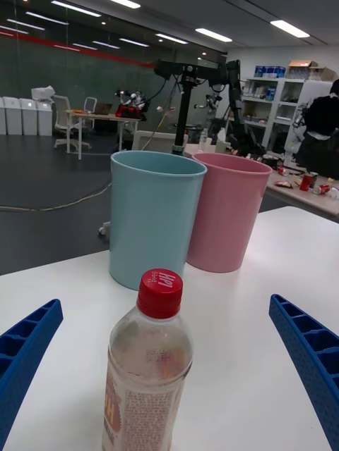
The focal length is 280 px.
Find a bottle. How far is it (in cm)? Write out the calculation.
Location: (147, 366)
Endpoints: (108, 358), (191, 364)
Span in the image = √((191 - 108)² + (364 - 358)²) = 83 px
Actual span ≈ 6.2 cm
Distance from the camera = focal length × actual span / span in the image = 280 × 6.2 / 83 = 20.9 cm
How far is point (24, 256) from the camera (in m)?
2.001
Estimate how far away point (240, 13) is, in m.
5.513
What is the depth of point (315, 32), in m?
5.707
